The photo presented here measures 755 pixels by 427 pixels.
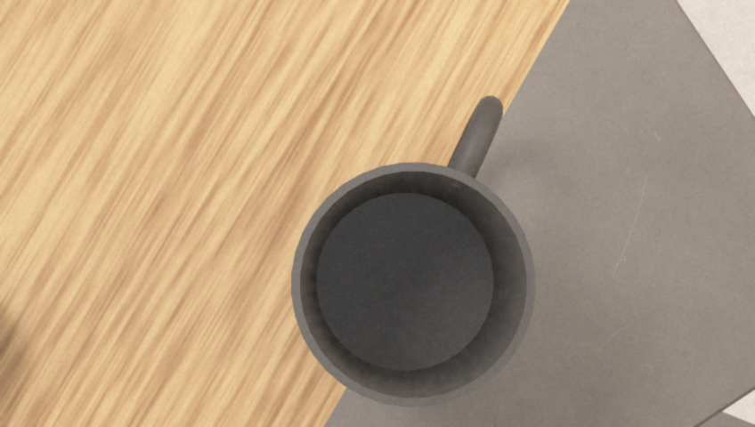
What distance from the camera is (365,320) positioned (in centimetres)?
47.0

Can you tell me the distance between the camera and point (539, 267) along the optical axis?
476 mm

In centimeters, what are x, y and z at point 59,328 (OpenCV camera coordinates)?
(-13.8, 5.0, 47.4)

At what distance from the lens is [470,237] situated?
1.549 ft

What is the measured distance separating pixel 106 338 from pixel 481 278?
6.46 inches

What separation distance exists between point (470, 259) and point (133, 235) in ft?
0.480

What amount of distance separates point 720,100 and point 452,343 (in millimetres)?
159

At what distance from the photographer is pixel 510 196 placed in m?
0.477

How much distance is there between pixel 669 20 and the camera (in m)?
0.482

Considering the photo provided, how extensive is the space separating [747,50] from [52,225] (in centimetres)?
114.2

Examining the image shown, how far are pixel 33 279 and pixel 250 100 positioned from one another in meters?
0.122

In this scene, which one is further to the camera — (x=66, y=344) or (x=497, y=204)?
(x=66, y=344)

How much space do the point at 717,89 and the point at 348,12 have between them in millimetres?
165

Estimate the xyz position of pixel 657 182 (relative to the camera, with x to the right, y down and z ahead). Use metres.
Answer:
(0.122, -0.013, 0.478)

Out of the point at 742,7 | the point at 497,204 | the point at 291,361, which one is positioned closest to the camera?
the point at 497,204

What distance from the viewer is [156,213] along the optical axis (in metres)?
0.476

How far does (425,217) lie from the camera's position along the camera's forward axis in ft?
1.550

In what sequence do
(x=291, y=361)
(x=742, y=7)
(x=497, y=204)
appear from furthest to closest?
1. (x=742, y=7)
2. (x=291, y=361)
3. (x=497, y=204)

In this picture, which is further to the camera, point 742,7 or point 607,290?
point 742,7

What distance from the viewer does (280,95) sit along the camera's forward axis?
47.9 centimetres

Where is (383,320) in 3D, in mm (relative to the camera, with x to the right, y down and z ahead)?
(2, 46, 470)

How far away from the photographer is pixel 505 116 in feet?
1.572
